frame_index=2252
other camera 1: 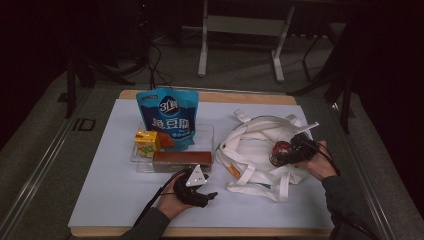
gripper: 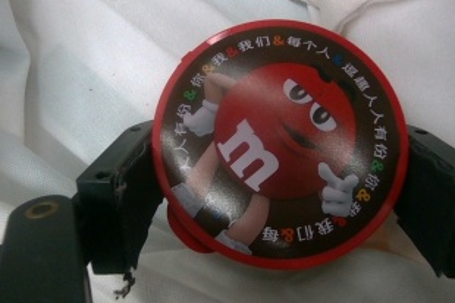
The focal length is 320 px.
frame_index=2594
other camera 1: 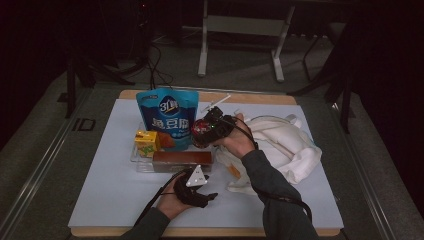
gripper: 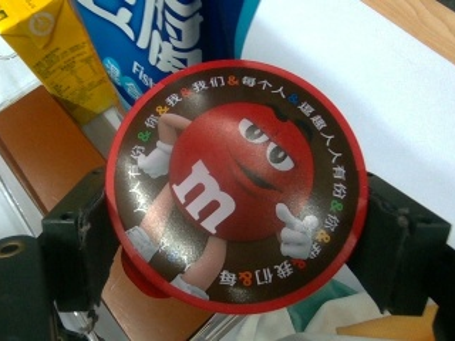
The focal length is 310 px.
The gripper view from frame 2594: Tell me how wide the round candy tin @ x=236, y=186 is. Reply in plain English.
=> Maybe 6.7cm.
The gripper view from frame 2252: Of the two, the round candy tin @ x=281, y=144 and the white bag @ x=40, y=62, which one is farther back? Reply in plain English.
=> My answer is the white bag.
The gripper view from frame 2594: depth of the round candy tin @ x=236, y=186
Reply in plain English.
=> It's 8.0cm away.
